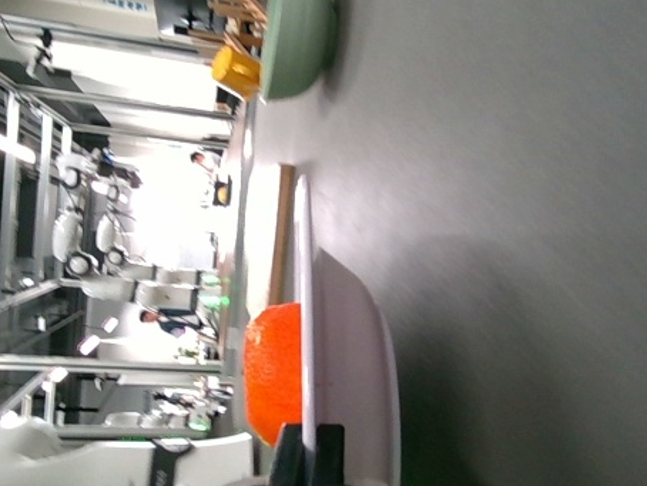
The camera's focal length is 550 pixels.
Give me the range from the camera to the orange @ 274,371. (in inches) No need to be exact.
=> Approx. 8 in.
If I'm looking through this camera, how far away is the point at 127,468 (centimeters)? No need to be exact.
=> Approx. 75 cm.
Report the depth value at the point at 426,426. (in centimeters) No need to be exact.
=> Approx. 23 cm.
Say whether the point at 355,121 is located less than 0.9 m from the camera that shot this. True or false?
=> True.
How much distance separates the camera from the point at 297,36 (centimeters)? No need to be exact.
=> Approx. 49 cm.
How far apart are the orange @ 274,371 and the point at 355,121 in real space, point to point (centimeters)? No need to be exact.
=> Approx. 25 cm.
